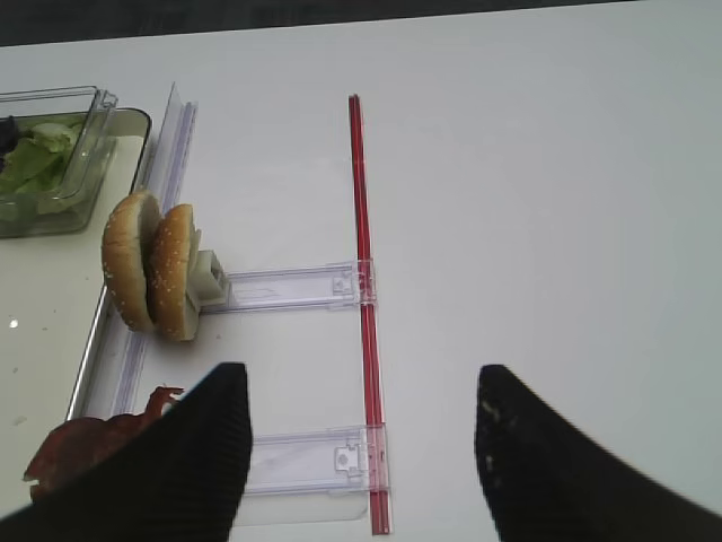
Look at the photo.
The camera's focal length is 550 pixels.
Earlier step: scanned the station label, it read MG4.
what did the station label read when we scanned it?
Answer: The station label read MG4.
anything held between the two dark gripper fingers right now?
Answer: No, the gap between the fingers is empty.
What's the camera depth reading for the spot at (x=327, y=51)? Answer in a sentence.
Answer: It's about 0.590 meters away.
which is nearer, the spot at (x=284, y=507) or the spot at (x=516, y=296)
Answer in a sentence.
Answer: The spot at (x=284, y=507) is the nearer one.
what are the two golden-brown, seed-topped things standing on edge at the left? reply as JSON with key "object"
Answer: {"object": "burger bun halves"}
Please compare the spot at (x=590, y=236) and the spot at (x=58, y=419) and say which is nearer to the camera. Tell me briefly.
Answer: The spot at (x=58, y=419), by the look of it.
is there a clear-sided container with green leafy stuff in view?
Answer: Yes, there's one at the upper left.
Please tell me whether the spot at (x=562, y=394) or the spot at (x=542, y=203) is farther from the camera. Answer in a sentence.
Answer: The spot at (x=542, y=203) sits farther back.
